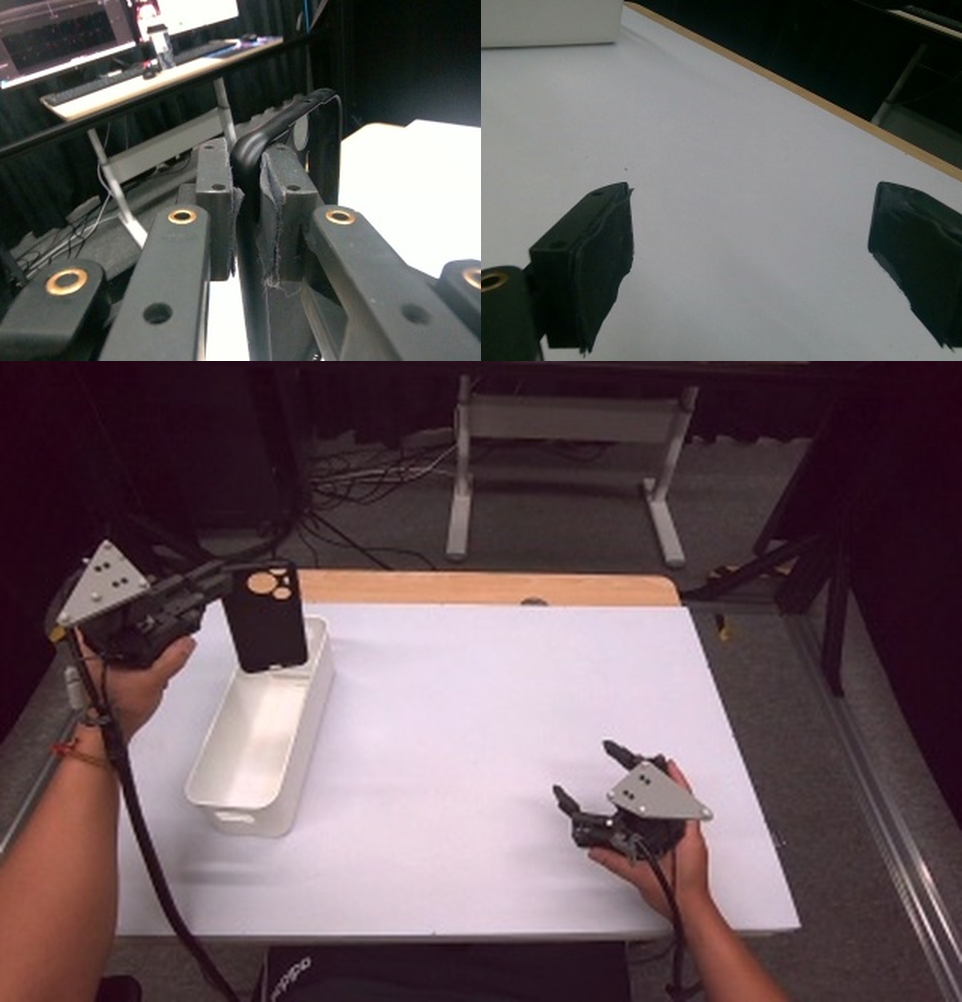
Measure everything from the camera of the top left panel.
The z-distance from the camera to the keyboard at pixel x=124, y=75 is 1.40 metres.
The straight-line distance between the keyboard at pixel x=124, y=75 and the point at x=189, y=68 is 0.33 metres.
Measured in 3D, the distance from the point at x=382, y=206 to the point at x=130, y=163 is 1.49 metres.
